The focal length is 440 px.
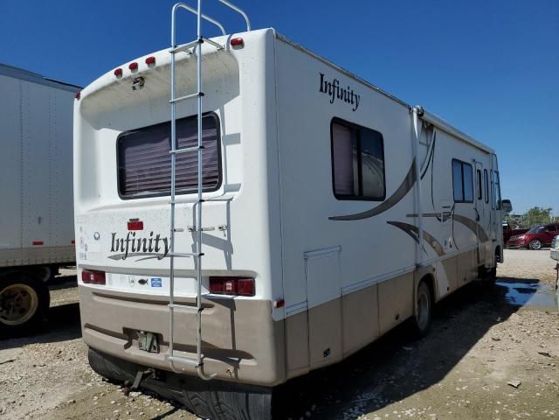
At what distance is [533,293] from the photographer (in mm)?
9289

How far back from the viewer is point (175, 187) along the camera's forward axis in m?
3.79

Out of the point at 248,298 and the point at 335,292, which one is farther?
the point at 335,292

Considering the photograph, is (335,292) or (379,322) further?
(379,322)

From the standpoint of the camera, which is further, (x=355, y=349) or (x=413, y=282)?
(x=413, y=282)

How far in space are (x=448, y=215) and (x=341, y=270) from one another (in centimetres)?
352

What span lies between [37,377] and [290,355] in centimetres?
327

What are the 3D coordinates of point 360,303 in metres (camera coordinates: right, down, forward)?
(0.75, 0.86, 4.06)

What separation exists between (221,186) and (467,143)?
5965 millimetres

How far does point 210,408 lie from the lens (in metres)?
3.37

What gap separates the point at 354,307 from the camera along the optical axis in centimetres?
395

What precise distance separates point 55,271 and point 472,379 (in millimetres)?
6108

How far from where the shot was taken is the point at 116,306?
3816 mm

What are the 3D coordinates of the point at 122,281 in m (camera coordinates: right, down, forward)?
(-1.37, 0.62, 3.83)

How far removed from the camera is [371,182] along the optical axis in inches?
177

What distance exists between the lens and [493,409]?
12.5 feet

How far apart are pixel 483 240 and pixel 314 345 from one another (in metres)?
6.40

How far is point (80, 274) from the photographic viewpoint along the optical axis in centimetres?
425

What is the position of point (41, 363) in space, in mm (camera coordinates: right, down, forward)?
(-2831, 1824, 5215)

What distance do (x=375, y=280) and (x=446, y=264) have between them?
8.68 ft

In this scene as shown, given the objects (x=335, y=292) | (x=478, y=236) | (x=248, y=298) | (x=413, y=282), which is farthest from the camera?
(x=478, y=236)

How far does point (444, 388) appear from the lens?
427 centimetres

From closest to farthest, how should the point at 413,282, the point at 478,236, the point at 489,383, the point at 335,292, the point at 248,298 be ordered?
the point at 248,298 → the point at 335,292 → the point at 489,383 → the point at 413,282 → the point at 478,236
